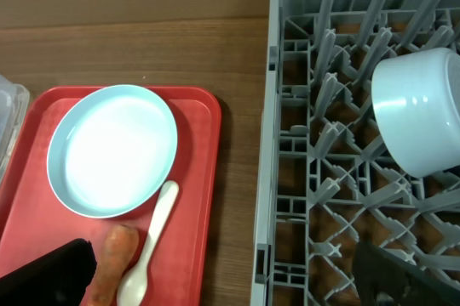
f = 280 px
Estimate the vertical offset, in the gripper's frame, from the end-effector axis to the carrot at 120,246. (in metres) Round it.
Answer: The gripper's vertical error to the carrot at 120,246, expressed in its own frame, is 0.14 m down.
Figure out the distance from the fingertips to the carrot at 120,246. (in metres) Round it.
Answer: Distance is 0.24 m.
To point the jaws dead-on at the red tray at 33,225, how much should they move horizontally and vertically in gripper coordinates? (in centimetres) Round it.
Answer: Move the gripper 25 cm left and 17 cm down.
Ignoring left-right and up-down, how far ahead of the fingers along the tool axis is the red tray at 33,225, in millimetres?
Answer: 218 mm or so.
